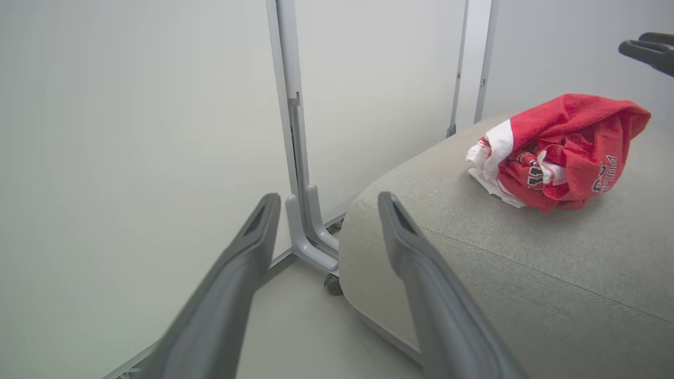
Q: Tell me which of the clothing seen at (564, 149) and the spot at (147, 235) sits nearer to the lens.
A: the clothing seen at (564, 149)
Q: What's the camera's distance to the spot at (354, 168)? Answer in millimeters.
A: 897 millimeters
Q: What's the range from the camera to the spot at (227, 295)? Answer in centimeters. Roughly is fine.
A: 6 centimeters
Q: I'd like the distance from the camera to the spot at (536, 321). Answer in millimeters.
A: 275 millimeters
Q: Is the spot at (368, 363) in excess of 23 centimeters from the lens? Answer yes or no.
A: yes
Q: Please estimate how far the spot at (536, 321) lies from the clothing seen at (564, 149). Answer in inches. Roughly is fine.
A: 8 inches
